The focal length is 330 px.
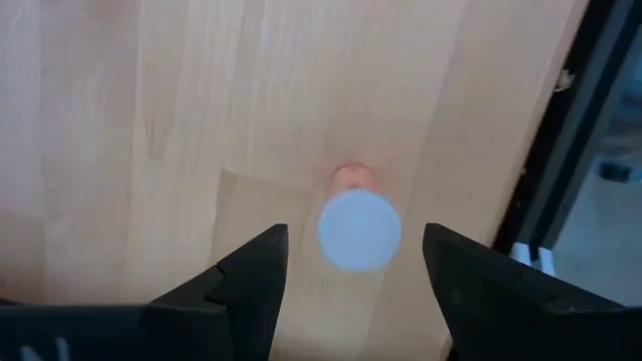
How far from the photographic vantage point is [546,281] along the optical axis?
6.7 cm

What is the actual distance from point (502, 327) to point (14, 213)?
234mm

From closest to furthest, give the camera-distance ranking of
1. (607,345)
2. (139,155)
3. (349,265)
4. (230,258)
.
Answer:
(607,345)
(230,258)
(349,265)
(139,155)

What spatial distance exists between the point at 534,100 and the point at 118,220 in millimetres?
214

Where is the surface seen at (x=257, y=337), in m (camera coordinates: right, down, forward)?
(-0.016, 0.036, 0.075)

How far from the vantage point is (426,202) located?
160 mm

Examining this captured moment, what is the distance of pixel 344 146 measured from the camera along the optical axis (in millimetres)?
155

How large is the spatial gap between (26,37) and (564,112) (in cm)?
25.0

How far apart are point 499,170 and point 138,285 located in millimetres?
201

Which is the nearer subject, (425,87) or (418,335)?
(425,87)

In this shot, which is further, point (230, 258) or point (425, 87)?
point (425, 87)

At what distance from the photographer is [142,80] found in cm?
15.3

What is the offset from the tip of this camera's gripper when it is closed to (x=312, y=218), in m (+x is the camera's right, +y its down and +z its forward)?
(-0.016, -0.001, 0.056)

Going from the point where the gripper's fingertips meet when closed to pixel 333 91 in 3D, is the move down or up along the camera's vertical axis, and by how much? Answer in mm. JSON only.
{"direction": "up", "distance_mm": 61}

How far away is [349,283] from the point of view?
0.570 ft

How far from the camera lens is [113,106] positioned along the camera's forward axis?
0.16m

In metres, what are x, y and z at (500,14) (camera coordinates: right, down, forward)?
(0.075, -0.072, 0.136)

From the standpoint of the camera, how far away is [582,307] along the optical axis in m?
0.06

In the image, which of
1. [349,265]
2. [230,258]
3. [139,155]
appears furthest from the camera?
[139,155]

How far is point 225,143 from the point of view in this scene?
158mm

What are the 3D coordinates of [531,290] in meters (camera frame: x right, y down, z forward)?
(0.041, 0.021, 0.063)

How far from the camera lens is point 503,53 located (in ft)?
0.46

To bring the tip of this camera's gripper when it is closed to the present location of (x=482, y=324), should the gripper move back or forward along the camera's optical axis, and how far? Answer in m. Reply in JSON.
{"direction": "back", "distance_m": 0.041}

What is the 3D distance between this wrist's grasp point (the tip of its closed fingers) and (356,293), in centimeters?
7.7

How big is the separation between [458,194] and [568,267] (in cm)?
6.8

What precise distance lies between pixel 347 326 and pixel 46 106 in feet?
0.63

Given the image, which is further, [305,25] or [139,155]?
[139,155]
